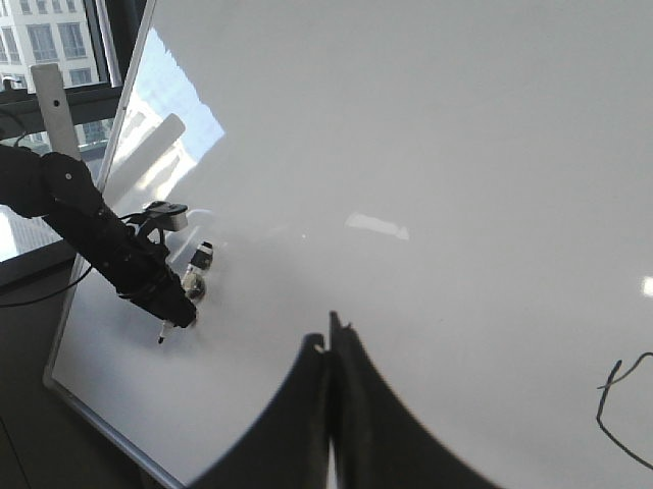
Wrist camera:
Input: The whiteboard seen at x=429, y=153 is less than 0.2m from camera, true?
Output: nope
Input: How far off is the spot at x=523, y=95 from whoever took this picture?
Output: 0.452m
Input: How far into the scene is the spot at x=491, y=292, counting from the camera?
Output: 0.444m
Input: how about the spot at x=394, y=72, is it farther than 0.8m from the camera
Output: nope
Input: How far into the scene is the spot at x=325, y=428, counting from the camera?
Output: 0.078m
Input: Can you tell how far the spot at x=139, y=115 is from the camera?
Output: 0.811m
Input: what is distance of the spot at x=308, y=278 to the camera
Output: 0.564m
